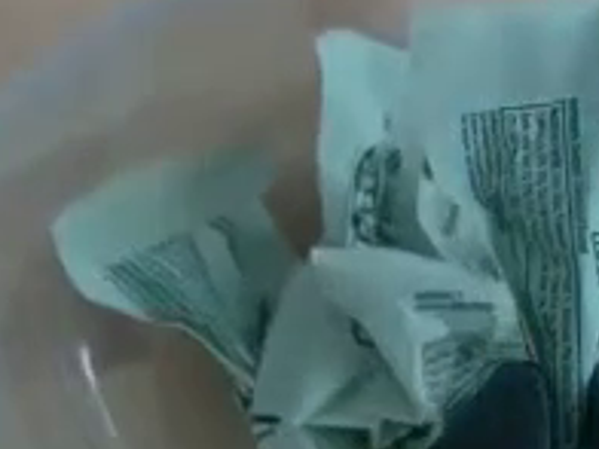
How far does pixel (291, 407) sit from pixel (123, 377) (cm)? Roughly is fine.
3
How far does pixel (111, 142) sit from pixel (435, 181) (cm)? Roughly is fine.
5
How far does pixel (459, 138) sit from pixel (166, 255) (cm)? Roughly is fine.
4
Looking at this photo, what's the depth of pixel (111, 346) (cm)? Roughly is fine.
15
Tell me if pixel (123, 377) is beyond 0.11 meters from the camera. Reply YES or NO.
YES.
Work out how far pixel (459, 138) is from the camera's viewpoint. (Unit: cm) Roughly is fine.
12
